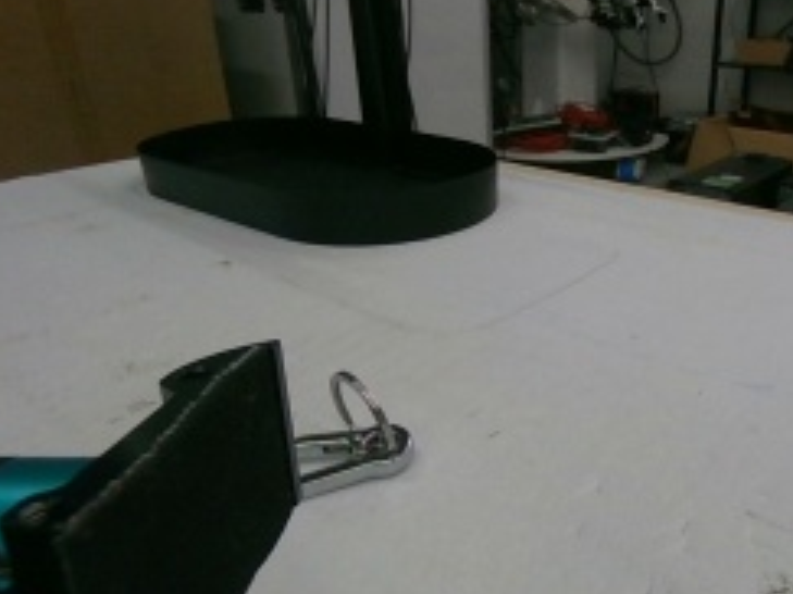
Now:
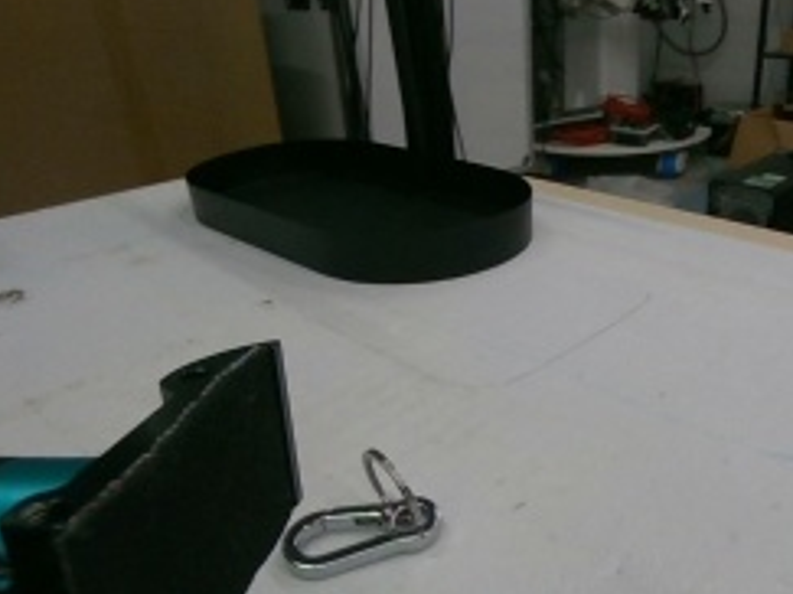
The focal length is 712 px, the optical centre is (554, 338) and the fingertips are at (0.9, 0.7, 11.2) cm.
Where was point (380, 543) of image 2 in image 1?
[348, 468]
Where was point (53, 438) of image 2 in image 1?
out of view
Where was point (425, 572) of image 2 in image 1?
[399, 495]
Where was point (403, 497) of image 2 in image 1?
[375, 423]
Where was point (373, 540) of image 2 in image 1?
[342, 464]
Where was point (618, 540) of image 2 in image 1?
[596, 461]
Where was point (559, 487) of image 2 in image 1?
[535, 417]
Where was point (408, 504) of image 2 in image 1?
[381, 430]
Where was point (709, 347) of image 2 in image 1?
[680, 294]
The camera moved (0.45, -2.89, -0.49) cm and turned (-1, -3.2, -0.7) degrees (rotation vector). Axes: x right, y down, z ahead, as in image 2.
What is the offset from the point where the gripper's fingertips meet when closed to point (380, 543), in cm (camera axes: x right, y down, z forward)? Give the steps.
In image 1: (348, 468)
Lens distortion: small
Without the rotation = (348, 468) rotated by (1, 3.2, 0.7) degrees = (390, 451)
Disparity in y = 451 - 543 = -92 px
Pixels from centre = 451 - 338 = 113 px
Depth = (focal length * move down - pixels from centre * move ahead) / disparity = (712 * (-2.89) - 113 * (-0.49)) / (-92) = (-2057.68 - (-55.37)) / (-92) = -2002.31 / (-92) = 21.8 cm
Right of the camera = (x - centre x) * depth / focal length = (380 - 554) * 21.8 / 712 = -5.3 cm
Down from the camera = (y - centre y) * depth / focal length = (543 - 338) * 21.8 / 712 = 6.3 cm
Offset = (right, down, depth) - fingertips = (-5.3, 6.3, 21.8) - (0.9, 0.7, 11.2) = (-6.2, 5.6, 10.6) cm
Between the fingers? no
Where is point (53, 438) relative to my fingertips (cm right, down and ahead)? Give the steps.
In image 1: out of view, so can't triangulate
Depth by eye ≈ 27.9 cm
Right of the camera ≈ -19.8 cm
Down from the camera ≈ 4.0 cm
Offset = (right, down, depth) - fingertips = (-19.8, 4.0, 27.9) - (0.9, 0.7, 11.2) = (-20.7, 3.3, 16.7) cm
Between the fingers? no
